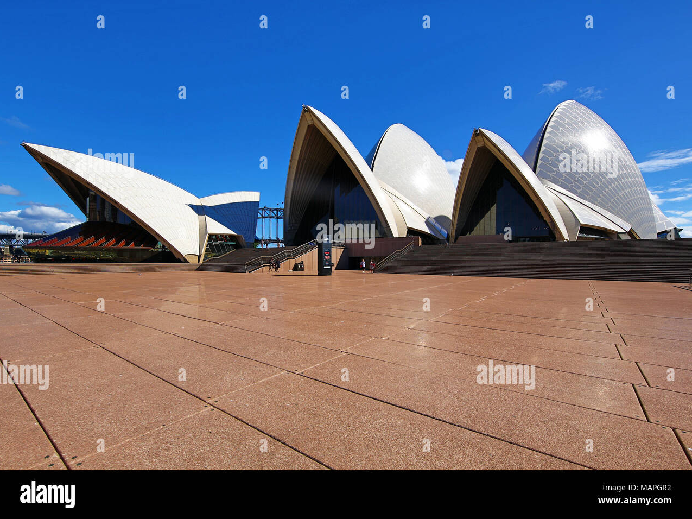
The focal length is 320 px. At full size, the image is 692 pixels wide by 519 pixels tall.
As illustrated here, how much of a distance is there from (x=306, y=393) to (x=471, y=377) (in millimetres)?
1642

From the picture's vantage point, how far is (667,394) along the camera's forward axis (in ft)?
9.13

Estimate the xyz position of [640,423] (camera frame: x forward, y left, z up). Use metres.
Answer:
(2.28, -2.08, -1.16)

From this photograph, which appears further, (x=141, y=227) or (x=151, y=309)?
(x=141, y=227)

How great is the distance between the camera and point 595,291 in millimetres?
10891

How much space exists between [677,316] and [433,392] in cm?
672

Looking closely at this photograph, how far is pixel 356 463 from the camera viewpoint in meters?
1.82

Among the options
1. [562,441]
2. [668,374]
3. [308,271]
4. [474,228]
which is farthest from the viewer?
[474,228]

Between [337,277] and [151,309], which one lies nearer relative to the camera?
[151,309]

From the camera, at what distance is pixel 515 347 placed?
4.21 m

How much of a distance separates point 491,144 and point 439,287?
21500 mm

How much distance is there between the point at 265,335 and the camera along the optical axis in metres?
4.81

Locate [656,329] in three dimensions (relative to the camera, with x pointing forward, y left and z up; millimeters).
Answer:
(5286, -5080, -1143)

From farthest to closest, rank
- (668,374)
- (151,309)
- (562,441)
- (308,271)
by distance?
(308,271)
(151,309)
(668,374)
(562,441)

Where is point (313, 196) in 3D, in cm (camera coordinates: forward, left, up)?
(3922, 396, 767)

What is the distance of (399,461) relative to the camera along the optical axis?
1833 mm

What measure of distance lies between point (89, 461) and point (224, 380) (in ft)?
4.27

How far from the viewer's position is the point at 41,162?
87.4 ft

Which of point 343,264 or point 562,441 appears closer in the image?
point 562,441

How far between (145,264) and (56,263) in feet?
26.8

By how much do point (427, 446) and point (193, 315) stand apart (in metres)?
5.68

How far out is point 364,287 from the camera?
12.4m

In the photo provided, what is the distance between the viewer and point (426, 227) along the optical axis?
34916mm
